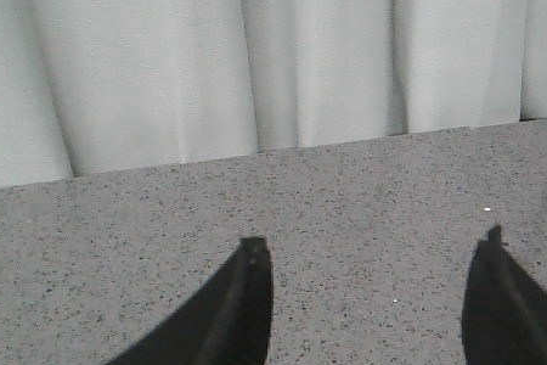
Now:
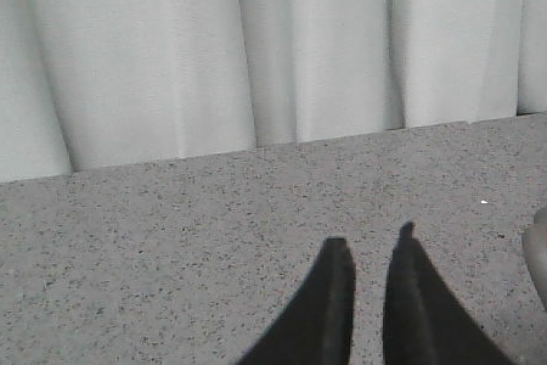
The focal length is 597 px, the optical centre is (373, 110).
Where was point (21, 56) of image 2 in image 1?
[22, 60]
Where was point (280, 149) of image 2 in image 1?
[282, 154]
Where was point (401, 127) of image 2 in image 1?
[404, 132]
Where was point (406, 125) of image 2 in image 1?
[409, 131]
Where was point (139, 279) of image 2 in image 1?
[139, 286]
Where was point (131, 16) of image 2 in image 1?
[133, 20]
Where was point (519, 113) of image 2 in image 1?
[523, 119]
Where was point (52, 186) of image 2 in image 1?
[53, 192]
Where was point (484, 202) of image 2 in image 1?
[487, 209]
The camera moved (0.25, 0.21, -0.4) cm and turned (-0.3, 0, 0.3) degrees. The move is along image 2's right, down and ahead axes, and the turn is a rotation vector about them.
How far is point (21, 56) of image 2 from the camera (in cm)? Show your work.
Same point in image 1: (22, 60)
Lens distortion: small
Corrected for the turn = (22, 60) rotated by (0.3, 0, -0.3) degrees = (22, 59)
Parallax in y = 59 - 56 = 3 px, too small to triangulate
Depth by eye ≈ 46.4 cm
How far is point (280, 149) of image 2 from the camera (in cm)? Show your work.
Same point in image 1: (282, 154)
Lens distortion: small
Corrected for the turn = (282, 154) rotated by (0.3, 0, -0.3) degrees = (282, 151)
Parallax in x = 282 - 280 = 2 px, too small to triangulate
Depth by eye ≈ 56.8 cm
